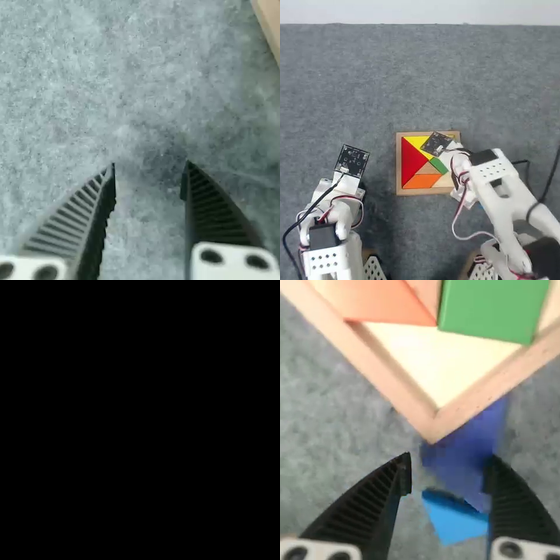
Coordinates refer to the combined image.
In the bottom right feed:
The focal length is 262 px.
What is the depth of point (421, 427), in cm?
11.8
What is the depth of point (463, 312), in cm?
9.6
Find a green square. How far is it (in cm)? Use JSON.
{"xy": [491, 306], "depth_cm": 9.5}
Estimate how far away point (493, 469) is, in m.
0.11
